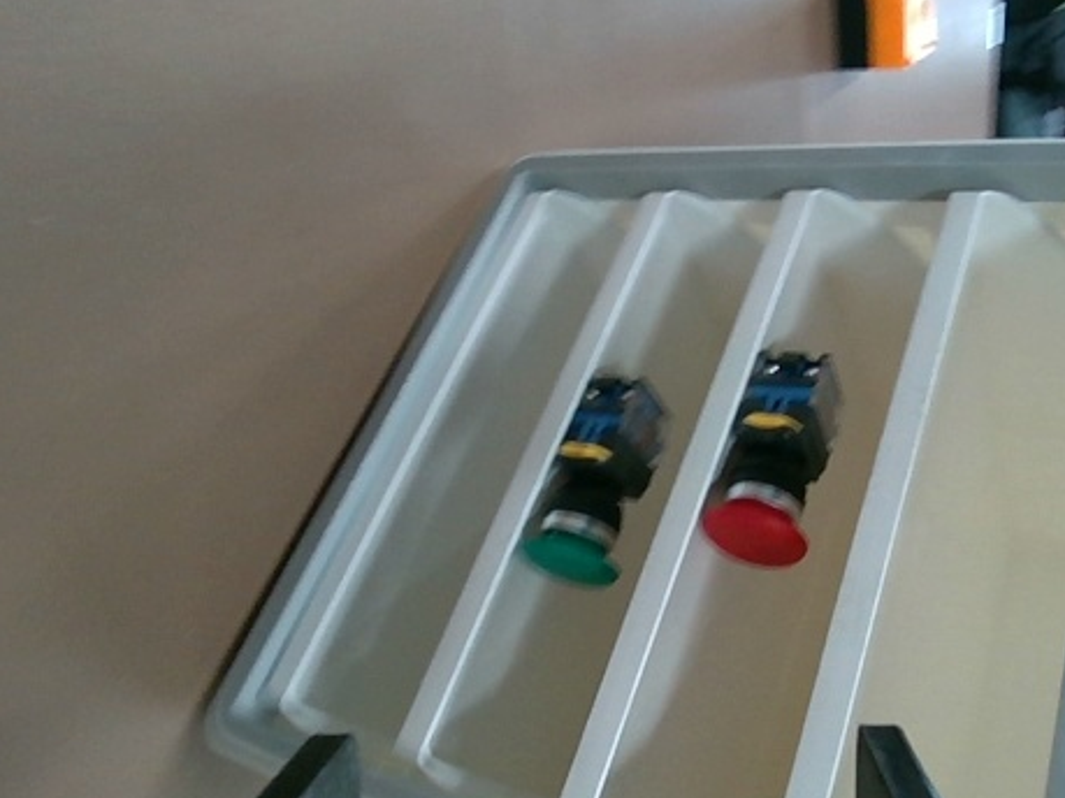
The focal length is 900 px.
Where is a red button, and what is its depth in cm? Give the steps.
Location: (764, 476)
Endpoints: (747, 563), (800, 351)
Apparent size = √((800 − 747)² + (563 − 351)²) = 219 px
Physical size ≈ 8.1 cm
Depth = focal length × physical size ÷ apparent size = 900 × 8.1 ÷ 219 = 33.3 cm
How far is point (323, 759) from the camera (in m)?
0.139
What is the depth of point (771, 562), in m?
0.313
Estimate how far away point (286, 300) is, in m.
0.333
